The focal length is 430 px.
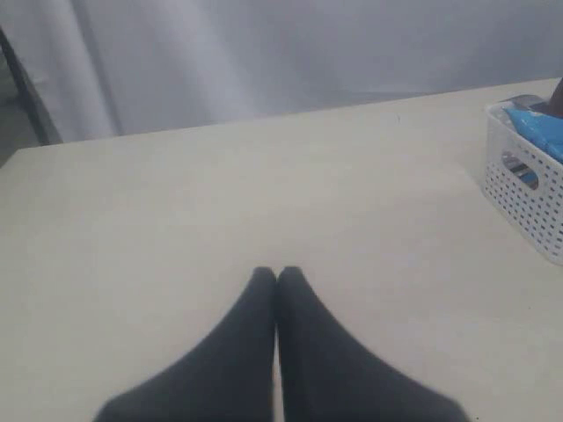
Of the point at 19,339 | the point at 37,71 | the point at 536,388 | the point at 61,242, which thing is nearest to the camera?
the point at 536,388

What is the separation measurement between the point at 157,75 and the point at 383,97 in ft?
1.27

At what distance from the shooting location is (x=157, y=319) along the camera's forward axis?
36.6 cm

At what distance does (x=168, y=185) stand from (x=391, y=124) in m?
0.33

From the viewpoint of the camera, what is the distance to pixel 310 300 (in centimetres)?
9.4

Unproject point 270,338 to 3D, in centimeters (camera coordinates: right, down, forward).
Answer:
(-0.2, 2.9, 8.5)

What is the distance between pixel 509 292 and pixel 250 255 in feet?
0.74

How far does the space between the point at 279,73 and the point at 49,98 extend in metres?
0.37

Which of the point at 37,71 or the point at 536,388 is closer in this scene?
the point at 536,388

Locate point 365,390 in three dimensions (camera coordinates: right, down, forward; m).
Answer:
(0.012, 0.027, 0.060)

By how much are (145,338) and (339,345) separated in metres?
0.31

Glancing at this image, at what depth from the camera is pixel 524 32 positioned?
758 millimetres

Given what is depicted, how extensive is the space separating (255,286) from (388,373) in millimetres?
44

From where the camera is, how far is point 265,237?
0.44 meters

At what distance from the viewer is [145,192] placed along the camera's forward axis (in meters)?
0.54

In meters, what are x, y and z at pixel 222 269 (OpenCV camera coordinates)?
(-0.054, 0.073, 0.408)

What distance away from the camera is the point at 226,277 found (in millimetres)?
400

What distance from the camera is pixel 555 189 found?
36.2cm

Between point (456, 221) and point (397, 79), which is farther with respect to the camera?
point (397, 79)

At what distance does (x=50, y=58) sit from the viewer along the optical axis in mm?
661

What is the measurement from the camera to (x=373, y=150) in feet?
1.88

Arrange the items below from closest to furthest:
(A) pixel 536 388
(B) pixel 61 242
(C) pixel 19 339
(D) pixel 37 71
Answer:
(A) pixel 536 388, (C) pixel 19 339, (B) pixel 61 242, (D) pixel 37 71

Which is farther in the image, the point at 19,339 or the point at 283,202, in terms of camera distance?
the point at 283,202
